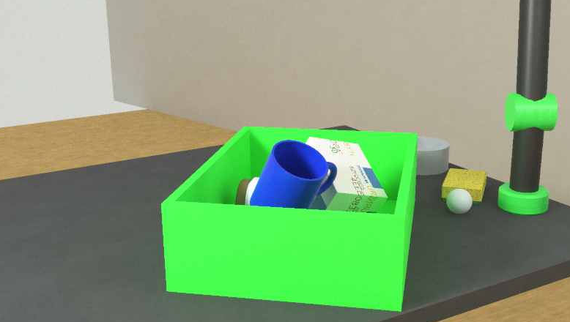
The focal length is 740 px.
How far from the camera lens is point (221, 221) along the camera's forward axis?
910mm

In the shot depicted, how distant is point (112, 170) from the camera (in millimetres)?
1456

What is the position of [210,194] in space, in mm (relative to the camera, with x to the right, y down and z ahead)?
(-108, 49, 1077)

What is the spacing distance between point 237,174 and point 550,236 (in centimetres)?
49.9

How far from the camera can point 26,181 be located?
1.397m

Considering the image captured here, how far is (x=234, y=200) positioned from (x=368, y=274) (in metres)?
0.372

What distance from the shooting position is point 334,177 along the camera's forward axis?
1.003 m

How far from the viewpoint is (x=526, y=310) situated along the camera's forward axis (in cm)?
257.2

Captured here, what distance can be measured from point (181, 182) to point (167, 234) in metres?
0.455

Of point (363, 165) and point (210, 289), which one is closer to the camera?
point (210, 289)

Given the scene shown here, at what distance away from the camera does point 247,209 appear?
898 mm

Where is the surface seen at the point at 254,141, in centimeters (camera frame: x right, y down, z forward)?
(-5.3, -3.4, 128.5)

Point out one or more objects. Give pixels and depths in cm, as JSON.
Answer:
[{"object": "mug", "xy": [289, 186], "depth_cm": 92.4}, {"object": "ball", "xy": [459, 201], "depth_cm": 118.3}, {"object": "sponge", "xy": [465, 183], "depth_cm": 125.8}]

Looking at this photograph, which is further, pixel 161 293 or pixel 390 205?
pixel 390 205

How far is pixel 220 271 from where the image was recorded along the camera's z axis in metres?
0.930

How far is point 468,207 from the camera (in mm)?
1189

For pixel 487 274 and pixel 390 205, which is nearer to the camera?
pixel 487 274

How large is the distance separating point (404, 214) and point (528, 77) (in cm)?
41.3
